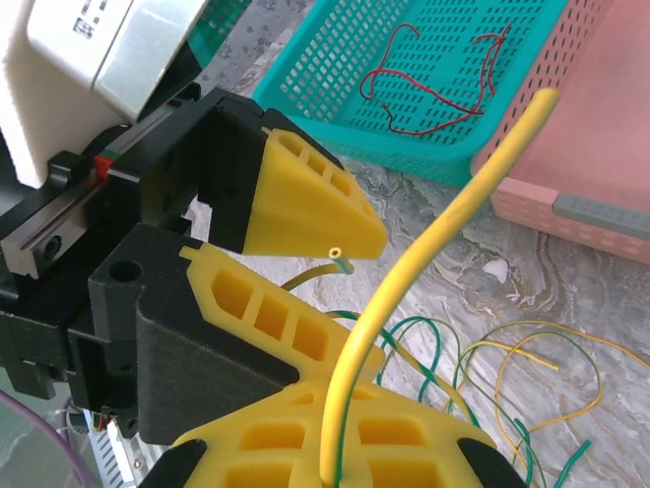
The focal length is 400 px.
Query: For point <571, 27> and point <111, 201>, how much farther from the camera is the first? (in cm)
Result: About 23.0 cm
Query: Quick one: depth of point <277, 442>? (in cm)
Result: About 7.2 cm
Query: how far apart point <277, 442> and point <571, 27>
(in cm)
Result: About 41.0 cm
Query: What's the distance from my viewpoint to point <207, 384>? (in cm)
Result: About 8.7 cm
Query: Point <592, 326> or point <41, 117>, which one's closer?
Result: Point <41, 117>
